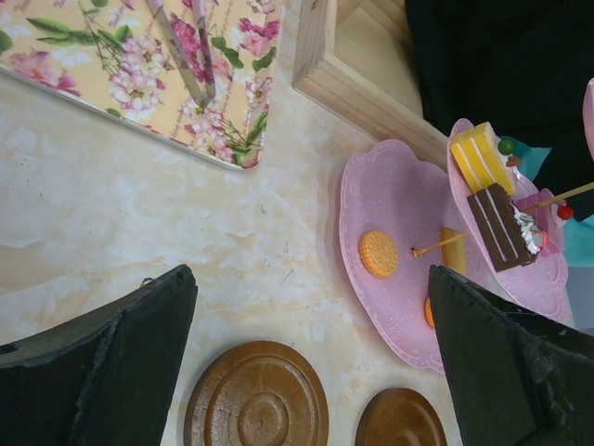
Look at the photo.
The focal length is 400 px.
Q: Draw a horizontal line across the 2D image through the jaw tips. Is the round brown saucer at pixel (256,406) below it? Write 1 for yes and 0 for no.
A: 1
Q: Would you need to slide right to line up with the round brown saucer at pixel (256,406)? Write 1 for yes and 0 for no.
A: 0
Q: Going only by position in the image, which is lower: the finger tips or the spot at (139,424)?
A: the spot at (139,424)
